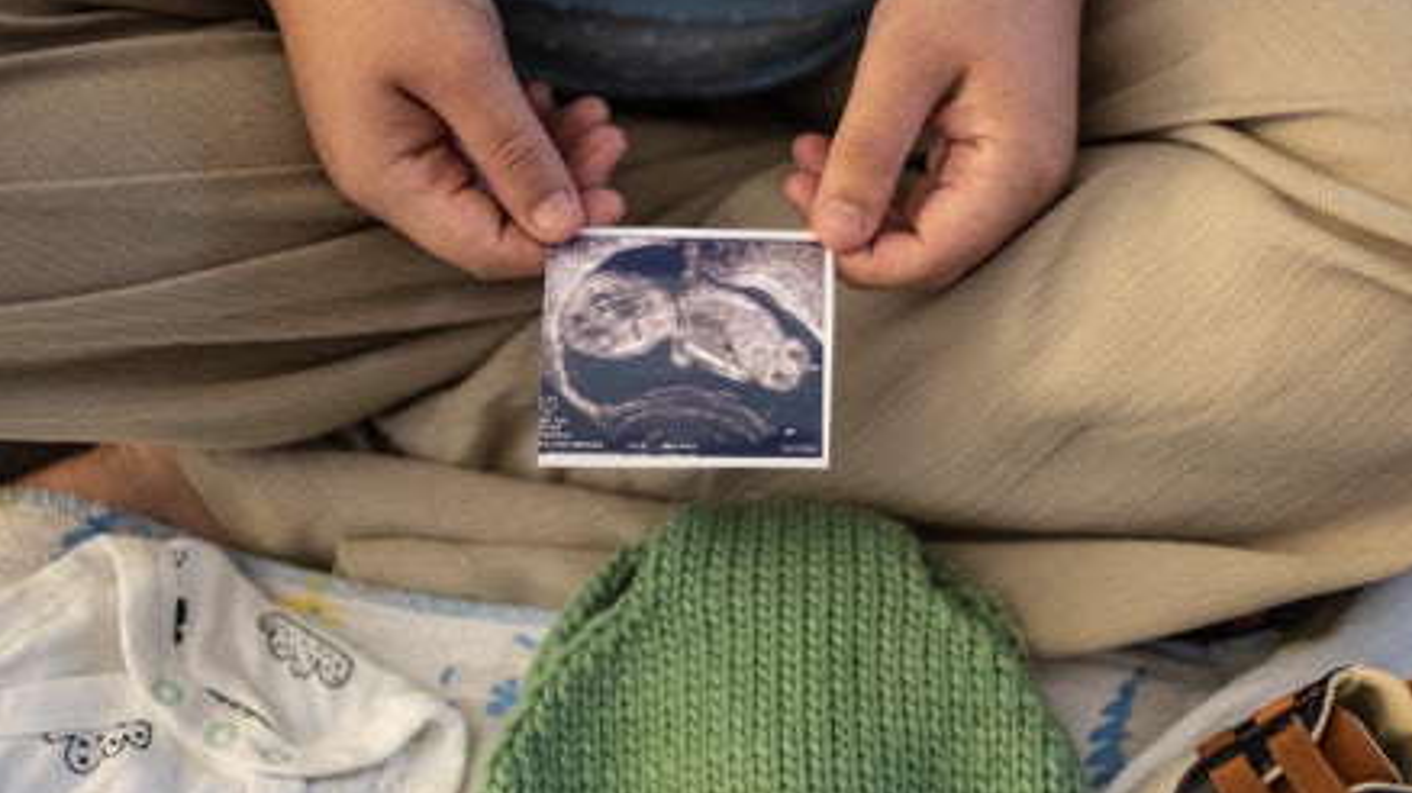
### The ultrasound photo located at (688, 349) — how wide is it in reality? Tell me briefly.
For the ultrasound photo located at (688, 349), the width is 10.0 centimeters.

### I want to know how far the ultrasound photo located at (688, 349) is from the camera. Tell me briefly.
The ultrasound photo located at (688, 349) lies at roughly 105.9 centimeters from the camera.

